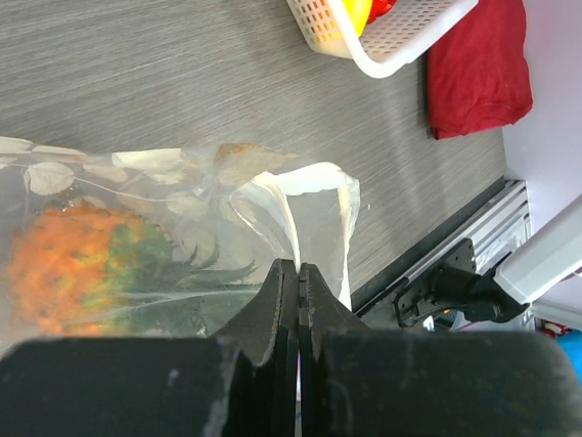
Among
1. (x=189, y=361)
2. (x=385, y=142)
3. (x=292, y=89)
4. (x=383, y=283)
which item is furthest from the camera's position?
(x=383, y=283)

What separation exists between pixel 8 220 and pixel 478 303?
52.1 centimetres

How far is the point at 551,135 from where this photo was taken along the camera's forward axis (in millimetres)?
690

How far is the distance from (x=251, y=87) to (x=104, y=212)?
200 mm

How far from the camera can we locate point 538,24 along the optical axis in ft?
2.060

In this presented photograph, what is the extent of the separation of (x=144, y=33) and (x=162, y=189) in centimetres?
17.2

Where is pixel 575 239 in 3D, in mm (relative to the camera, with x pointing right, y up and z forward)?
(291, -22, 396)

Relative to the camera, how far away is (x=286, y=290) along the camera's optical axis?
4.34 inches

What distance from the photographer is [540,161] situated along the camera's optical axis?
0.726 meters

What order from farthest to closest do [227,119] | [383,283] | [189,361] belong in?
[383,283], [227,119], [189,361]

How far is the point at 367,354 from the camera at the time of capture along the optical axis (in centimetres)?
3.3

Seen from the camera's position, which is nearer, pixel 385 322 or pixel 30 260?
pixel 30 260

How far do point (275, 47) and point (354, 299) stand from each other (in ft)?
1.073

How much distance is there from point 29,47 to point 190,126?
133mm

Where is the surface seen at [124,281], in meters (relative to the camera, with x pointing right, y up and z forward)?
(-0.107, -0.041, 0.261)

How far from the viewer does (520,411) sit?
1.17 inches

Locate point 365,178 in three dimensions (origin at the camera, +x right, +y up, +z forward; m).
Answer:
(0.097, 0.052, 0.516)

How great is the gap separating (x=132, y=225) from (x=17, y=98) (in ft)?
0.458

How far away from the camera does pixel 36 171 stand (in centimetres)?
28.9

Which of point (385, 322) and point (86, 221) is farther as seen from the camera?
point (385, 322)

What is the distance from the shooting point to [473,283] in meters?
0.555

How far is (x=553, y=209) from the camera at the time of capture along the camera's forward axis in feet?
2.456

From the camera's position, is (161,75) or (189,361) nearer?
(189,361)
